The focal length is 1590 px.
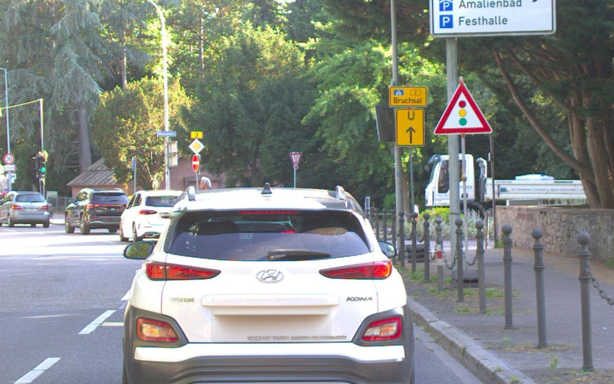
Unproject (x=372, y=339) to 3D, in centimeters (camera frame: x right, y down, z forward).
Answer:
(38, 86, 936)

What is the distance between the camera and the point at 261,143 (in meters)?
69.5

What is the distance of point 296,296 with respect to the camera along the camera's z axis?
9.28m

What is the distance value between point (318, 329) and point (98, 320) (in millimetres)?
10184

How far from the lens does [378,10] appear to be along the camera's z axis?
35.5m

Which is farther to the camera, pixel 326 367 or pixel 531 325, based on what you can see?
pixel 531 325

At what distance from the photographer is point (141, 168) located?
77.4m

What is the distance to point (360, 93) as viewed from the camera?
66.8m

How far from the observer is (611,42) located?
30.8 metres

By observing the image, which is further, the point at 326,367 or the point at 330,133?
the point at 330,133

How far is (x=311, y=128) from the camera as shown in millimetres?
69551

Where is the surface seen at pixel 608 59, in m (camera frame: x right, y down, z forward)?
(5.88, -2.57, 31.19)

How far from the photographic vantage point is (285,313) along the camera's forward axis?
9286 mm

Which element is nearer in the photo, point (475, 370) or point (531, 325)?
point (475, 370)

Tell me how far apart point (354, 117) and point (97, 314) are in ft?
158

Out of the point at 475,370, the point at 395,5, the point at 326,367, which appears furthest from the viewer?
the point at 395,5

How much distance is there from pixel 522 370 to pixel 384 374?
3.66 meters

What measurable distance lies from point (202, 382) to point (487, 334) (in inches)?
279

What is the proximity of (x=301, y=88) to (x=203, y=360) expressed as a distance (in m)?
60.0

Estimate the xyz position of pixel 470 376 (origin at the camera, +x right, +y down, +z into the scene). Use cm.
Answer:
(138, 154, 1340)

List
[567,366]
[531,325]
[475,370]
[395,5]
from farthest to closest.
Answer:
[395,5], [531,325], [475,370], [567,366]

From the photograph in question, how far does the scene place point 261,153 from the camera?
7141cm

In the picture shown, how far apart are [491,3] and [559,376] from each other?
1236 cm
